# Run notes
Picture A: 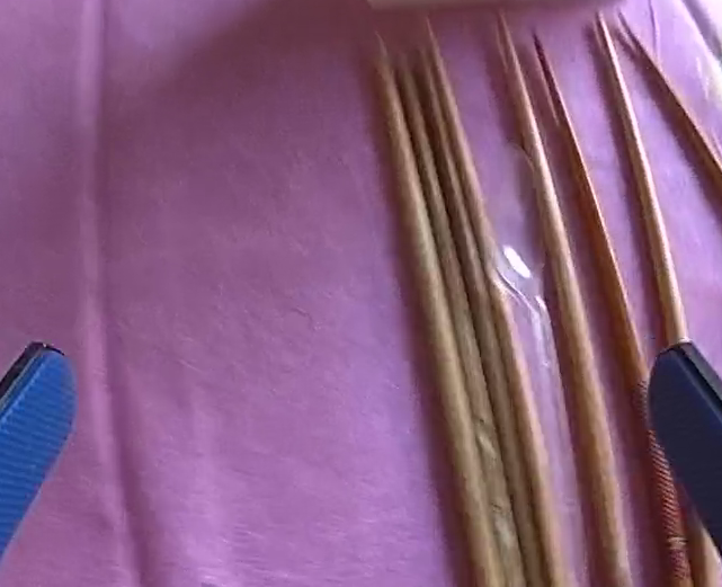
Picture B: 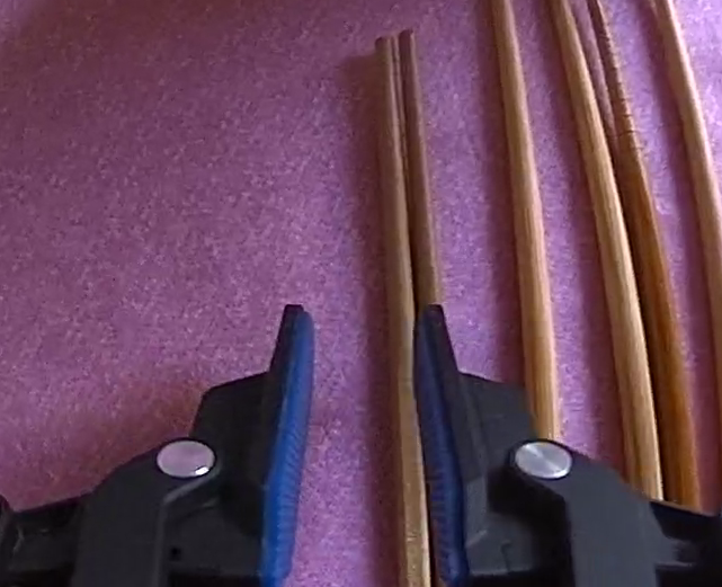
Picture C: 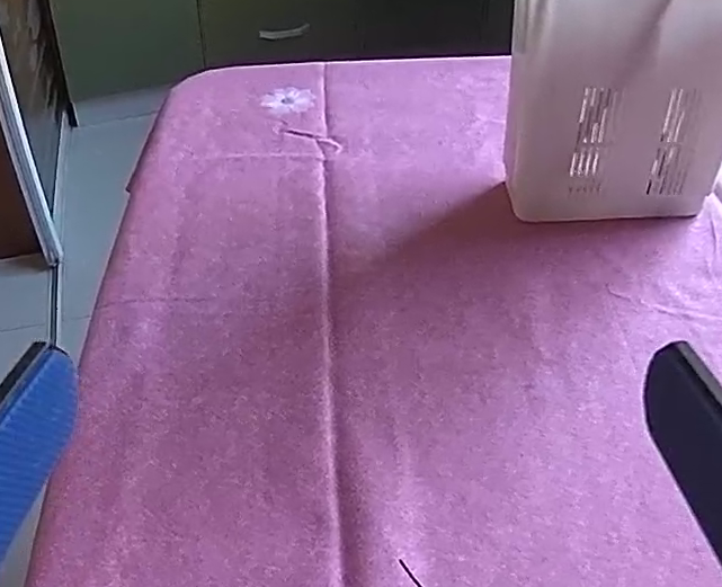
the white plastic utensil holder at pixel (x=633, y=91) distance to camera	0.352 metres
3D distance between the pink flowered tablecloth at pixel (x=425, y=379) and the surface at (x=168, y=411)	0.126 metres
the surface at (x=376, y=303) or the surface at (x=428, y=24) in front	The surface at (x=376, y=303)
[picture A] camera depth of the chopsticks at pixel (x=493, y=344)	0.229 metres
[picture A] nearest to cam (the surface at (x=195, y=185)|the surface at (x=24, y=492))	The surface at (x=24, y=492)
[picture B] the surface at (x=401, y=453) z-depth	0.147 metres
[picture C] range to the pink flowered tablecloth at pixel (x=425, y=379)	0.340 metres
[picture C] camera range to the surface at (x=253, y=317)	0.371 metres
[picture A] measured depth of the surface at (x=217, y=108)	0.254 metres
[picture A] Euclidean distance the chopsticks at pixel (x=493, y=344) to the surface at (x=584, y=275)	0.043 metres
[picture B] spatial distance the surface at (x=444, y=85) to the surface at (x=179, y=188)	0.064 metres
